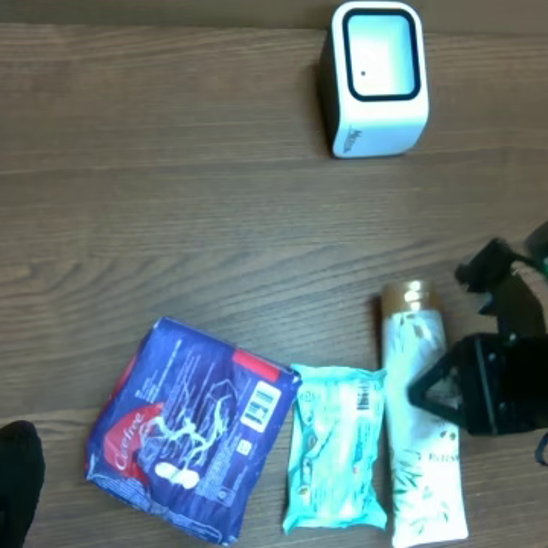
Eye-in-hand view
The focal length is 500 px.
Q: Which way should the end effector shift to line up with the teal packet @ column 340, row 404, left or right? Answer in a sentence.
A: With respect to the fingers, the teal packet is located on the right.
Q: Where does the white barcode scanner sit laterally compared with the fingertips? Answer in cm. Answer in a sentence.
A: Relative to the jaws, the side-to-side position of the white barcode scanner is 7.3 cm to the right.
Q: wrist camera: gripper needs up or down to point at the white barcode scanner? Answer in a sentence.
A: For the jaws to point directly at the white barcode scanner, the camera frame direction is up.
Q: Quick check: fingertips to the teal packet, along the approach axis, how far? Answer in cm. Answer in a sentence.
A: The teal packet lies ahead of the gripper tips, along the gripper axis, by 24.3 cm.
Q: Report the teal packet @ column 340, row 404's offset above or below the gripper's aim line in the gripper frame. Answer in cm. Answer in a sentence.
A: The up/down move of the end effector in its own frame that lines it up with the teal packet @ column 340, row 404 is 19.8 cm down.
